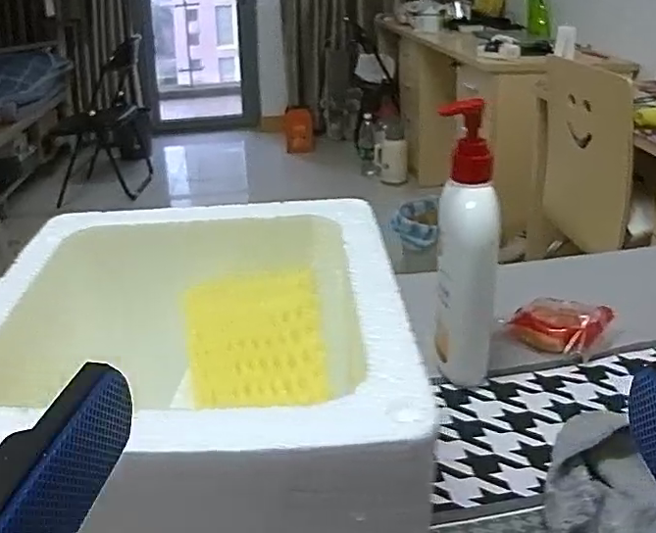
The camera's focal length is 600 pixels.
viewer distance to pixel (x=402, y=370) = 18 centimetres
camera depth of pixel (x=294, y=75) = 360 centimetres
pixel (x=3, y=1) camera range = 317 centimetres
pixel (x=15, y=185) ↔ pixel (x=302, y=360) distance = 300 centimetres
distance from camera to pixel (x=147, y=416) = 17 centimetres
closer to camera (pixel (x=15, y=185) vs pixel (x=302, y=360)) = pixel (x=302, y=360)
